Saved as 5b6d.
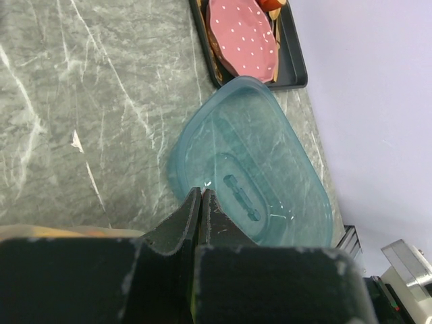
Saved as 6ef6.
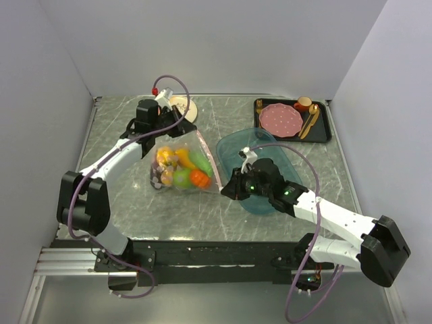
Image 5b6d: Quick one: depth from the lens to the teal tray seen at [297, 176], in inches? 24.0
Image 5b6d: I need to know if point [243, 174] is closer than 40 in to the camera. yes
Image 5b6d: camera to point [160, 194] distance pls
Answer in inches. 14.2
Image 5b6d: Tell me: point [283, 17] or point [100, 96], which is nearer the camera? point [100, 96]
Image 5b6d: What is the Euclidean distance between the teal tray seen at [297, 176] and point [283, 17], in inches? 15.7
